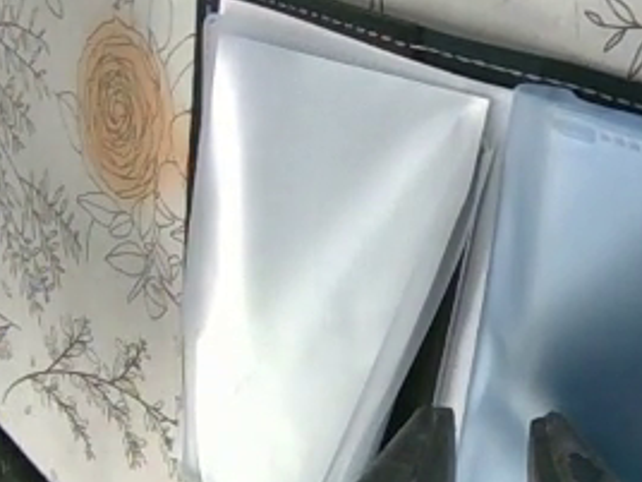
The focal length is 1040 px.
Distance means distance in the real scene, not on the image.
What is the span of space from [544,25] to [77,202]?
0.148m

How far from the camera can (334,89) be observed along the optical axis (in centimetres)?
17.1

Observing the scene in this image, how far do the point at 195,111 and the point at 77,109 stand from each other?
52 mm

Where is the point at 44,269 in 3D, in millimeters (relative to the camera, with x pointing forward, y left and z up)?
(282, 70, -8)

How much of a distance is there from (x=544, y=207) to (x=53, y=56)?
156 mm

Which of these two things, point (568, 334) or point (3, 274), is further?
point (3, 274)

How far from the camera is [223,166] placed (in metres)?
0.191

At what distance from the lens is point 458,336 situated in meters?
0.158

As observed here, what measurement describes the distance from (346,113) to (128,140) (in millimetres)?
85

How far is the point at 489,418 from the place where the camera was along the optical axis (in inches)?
6.11

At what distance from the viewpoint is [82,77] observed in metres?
0.252

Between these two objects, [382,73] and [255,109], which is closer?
[382,73]

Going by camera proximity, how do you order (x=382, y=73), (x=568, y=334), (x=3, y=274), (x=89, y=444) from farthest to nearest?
(x=3, y=274), (x=89, y=444), (x=382, y=73), (x=568, y=334)

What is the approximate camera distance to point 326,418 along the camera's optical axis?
180 mm

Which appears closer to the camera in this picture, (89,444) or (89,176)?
(89,176)

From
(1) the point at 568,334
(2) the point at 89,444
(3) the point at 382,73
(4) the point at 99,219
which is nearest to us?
(1) the point at 568,334

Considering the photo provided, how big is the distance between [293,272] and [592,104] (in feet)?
0.207

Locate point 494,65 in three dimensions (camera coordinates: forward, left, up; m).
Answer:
(0.152, -0.026, 0.026)

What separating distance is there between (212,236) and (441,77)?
0.194 feet

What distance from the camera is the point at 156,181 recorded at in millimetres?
233

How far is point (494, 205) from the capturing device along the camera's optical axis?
15.0 cm

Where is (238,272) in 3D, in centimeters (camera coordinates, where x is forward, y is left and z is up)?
(19.1, 1.4, -0.6)

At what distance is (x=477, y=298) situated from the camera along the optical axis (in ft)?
0.505
